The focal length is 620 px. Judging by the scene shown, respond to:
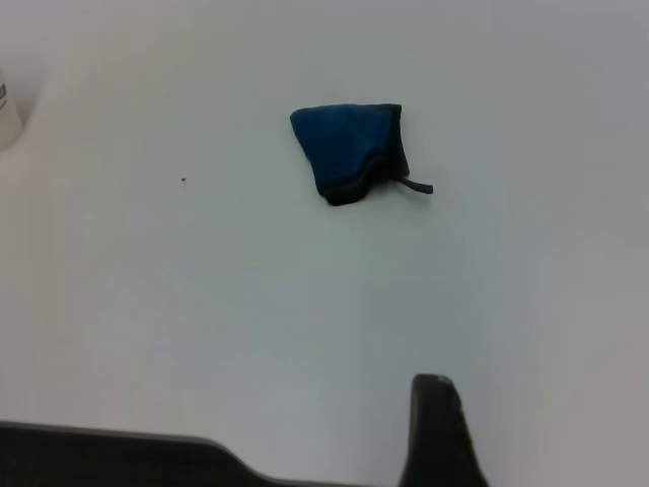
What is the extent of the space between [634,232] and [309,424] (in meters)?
0.34

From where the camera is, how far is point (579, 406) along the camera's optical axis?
47.8cm

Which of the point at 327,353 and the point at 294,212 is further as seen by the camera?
the point at 294,212

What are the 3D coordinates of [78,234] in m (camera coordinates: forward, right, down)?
(0.568, -0.220, -0.013)

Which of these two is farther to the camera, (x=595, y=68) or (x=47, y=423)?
(x=595, y=68)

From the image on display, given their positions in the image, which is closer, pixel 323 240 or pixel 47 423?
pixel 47 423

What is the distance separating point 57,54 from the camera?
68.9 cm

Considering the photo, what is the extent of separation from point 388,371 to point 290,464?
0.343 feet

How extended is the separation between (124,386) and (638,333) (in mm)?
417

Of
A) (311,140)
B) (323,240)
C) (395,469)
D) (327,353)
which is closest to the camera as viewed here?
(395,469)

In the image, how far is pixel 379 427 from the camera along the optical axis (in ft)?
1.55

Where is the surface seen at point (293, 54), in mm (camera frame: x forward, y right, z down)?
(684, -28, -215)

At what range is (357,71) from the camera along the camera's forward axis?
668mm

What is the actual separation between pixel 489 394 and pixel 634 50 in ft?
1.42

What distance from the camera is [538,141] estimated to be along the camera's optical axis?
612mm

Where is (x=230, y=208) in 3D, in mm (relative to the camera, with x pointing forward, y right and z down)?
(580, -83, -38)

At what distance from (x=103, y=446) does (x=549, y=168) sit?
46.2 cm

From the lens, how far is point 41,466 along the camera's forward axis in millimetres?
456

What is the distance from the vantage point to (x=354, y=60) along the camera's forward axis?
26.65 inches

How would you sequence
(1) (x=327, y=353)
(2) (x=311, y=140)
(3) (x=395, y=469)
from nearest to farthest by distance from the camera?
(3) (x=395, y=469), (1) (x=327, y=353), (2) (x=311, y=140)

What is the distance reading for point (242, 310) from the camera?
52.5 cm

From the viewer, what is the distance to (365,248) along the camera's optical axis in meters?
0.56

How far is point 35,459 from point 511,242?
16.69 inches
